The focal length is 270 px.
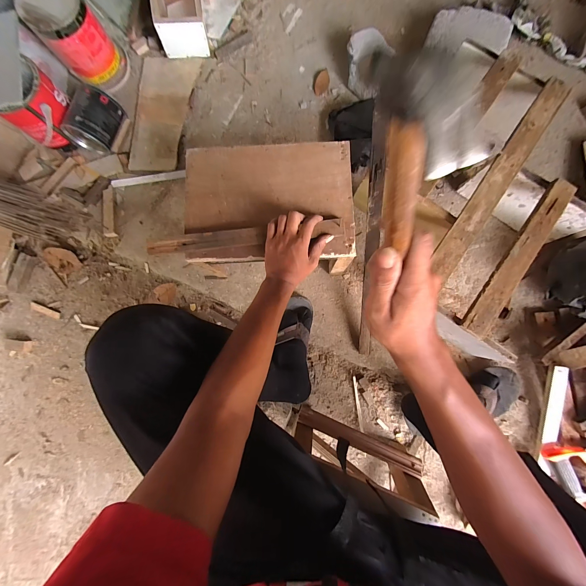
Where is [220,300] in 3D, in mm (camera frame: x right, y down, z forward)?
(-196, 20, 726)

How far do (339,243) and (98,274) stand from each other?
698mm

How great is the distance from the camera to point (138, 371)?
0.290 metres

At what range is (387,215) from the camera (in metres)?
0.566

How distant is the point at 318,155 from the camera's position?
50.5 cm

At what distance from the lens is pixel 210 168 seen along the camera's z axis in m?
0.519

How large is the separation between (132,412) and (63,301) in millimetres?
677

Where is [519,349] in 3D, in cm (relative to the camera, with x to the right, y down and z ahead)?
(55.8, 14.0, 66.2)

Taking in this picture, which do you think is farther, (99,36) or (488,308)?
(99,36)

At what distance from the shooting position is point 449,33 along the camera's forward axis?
70.6 cm

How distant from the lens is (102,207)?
734 millimetres

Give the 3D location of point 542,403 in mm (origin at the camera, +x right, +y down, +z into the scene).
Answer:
(597, 263, 640)

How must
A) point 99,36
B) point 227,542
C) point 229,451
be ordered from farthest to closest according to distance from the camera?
point 99,36 > point 227,542 > point 229,451

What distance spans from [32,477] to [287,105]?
122.9 cm

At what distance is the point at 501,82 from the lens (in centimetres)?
56.9

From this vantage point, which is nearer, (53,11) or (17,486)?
(53,11)

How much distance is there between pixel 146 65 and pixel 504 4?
1053mm

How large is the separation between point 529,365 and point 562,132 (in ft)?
2.058

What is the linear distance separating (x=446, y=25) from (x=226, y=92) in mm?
613

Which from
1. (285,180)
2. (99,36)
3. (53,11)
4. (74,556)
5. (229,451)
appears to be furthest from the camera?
(99,36)

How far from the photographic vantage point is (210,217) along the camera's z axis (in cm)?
50.8

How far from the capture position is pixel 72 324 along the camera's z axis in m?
0.756

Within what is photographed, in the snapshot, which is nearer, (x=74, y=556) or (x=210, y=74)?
(x=74, y=556)
